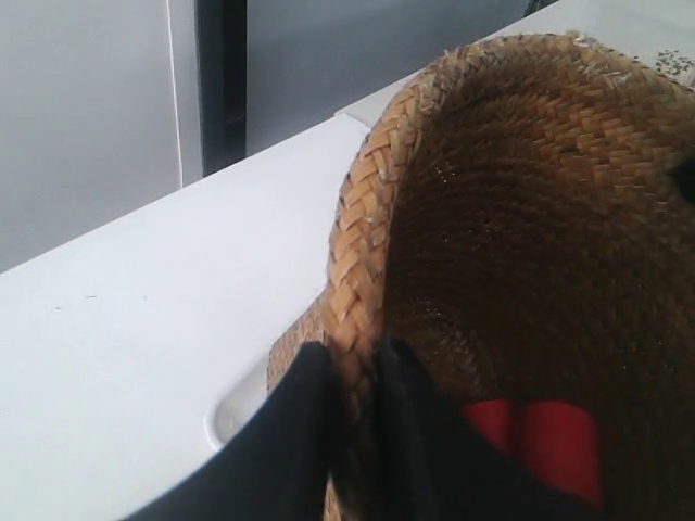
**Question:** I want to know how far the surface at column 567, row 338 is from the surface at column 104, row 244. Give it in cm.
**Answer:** 40.1

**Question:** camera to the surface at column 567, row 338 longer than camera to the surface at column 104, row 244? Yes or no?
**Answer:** no

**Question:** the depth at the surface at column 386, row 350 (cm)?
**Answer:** 10.9

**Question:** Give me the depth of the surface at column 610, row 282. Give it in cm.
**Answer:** 24.0

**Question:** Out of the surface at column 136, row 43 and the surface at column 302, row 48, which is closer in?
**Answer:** surface at column 136, row 43

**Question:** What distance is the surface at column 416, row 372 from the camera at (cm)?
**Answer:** 9.9

